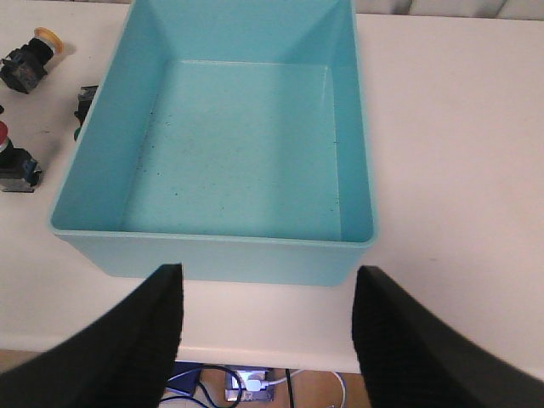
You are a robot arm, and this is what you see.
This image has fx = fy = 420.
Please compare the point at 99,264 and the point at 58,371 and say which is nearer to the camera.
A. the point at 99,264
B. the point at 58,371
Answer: B
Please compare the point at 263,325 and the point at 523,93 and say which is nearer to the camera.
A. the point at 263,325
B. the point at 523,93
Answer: A
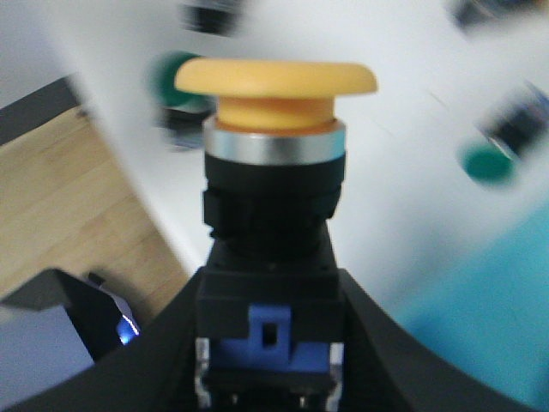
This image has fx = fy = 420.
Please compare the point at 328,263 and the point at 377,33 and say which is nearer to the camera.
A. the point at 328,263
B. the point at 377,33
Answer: A
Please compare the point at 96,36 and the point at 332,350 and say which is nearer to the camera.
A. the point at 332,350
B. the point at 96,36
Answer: A
